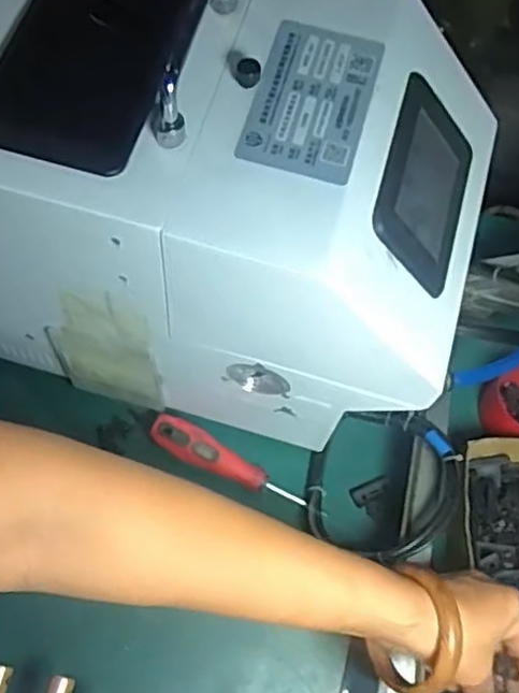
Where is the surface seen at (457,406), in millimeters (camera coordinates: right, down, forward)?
(175, 55, 640)

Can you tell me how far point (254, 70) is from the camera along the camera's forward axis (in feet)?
1.31

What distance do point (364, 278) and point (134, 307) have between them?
149 millimetres

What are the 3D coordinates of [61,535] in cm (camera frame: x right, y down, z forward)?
(-9.5, 9.1, 32.7)

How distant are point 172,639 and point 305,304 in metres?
0.32

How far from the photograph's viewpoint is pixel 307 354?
0.44m

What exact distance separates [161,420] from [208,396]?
0.06 m

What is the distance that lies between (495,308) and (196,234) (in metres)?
0.40

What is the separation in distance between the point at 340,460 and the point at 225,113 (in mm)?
322

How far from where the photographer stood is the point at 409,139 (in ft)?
1.40

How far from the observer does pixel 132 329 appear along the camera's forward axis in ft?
1.55

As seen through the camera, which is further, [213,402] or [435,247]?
[213,402]

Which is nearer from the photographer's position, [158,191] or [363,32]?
[158,191]

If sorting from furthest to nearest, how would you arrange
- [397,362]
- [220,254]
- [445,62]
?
[445,62]
[397,362]
[220,254]

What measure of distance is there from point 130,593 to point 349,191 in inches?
9.50

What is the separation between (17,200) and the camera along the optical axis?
0.37 meters

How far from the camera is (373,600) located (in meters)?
0.40

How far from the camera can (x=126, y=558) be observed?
1.136 ft

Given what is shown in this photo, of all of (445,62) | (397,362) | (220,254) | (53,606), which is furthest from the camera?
(53,606)

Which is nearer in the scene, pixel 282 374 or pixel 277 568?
pixel 277 568

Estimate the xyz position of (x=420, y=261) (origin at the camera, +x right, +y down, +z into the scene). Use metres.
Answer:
(0.093, -0.049, 0.423)

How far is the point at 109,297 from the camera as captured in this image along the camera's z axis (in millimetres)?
442

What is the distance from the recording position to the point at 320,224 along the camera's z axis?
36.5cm
